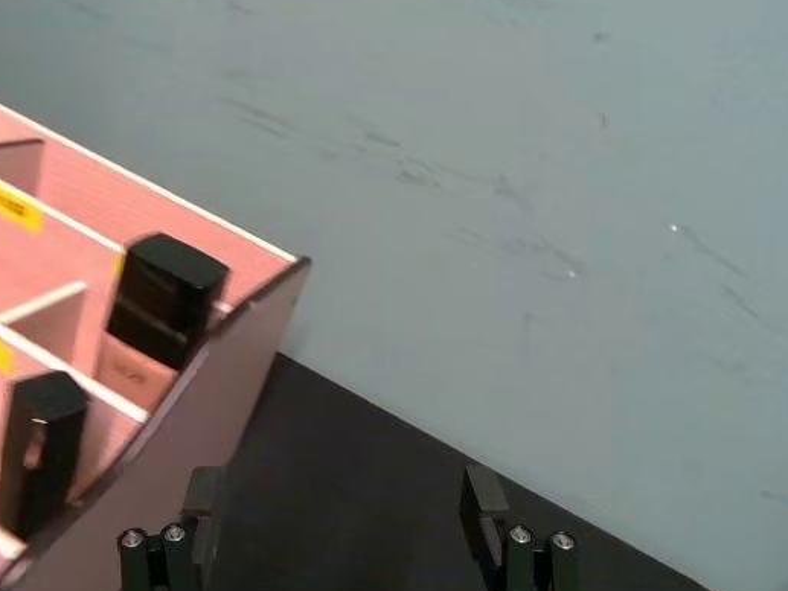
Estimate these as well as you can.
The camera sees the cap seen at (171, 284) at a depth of 8.9 inches.
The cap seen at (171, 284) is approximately 1.5 inches in width.
